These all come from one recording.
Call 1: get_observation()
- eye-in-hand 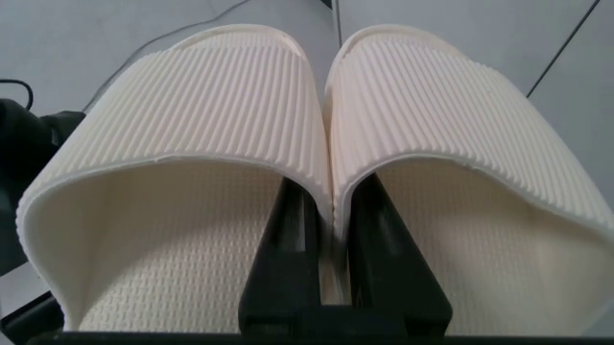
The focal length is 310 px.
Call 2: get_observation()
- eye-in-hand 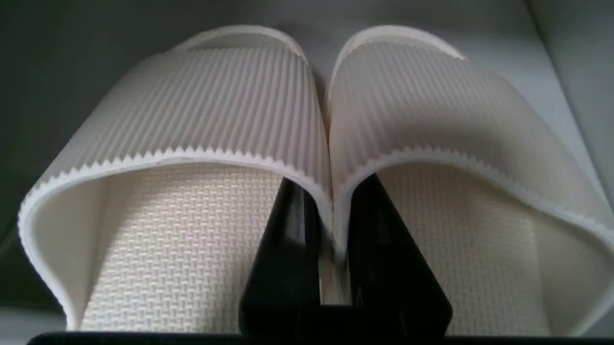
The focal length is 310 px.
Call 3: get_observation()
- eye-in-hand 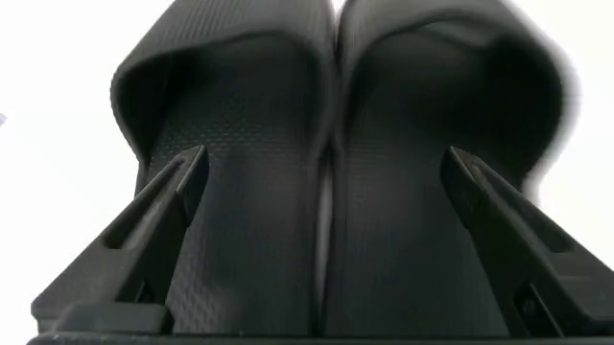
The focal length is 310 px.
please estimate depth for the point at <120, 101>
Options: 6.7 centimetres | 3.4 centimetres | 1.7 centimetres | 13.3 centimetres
13.3 centimetres

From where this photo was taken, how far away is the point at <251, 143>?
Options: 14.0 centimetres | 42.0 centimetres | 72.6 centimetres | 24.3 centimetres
14.0 centimetres

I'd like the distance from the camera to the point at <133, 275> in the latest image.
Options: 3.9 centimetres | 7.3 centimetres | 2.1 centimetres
7.3 centimetres

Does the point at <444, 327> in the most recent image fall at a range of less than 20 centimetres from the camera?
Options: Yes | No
Yes

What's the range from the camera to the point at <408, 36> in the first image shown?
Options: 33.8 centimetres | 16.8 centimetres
16.8 centimetres

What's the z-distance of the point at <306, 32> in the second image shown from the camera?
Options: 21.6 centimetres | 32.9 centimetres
21.6 centimetres

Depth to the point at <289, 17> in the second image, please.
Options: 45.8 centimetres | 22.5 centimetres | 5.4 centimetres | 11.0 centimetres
22.5 centimetres

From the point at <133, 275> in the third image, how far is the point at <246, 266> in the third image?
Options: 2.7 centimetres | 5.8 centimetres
5.8 centimetres

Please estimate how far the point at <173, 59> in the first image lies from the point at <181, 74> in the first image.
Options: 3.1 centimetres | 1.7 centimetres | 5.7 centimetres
1.7 centimetres

